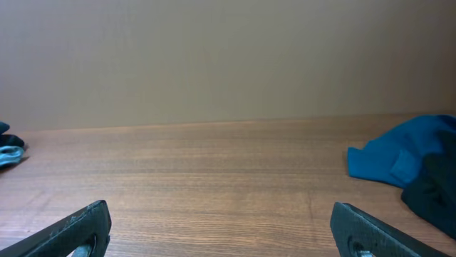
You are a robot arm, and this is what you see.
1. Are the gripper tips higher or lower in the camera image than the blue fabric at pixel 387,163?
Lower
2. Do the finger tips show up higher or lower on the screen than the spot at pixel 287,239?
Higher
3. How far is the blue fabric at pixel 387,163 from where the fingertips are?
Roughly 40.4 cm
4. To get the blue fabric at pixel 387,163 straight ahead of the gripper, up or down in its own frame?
Down
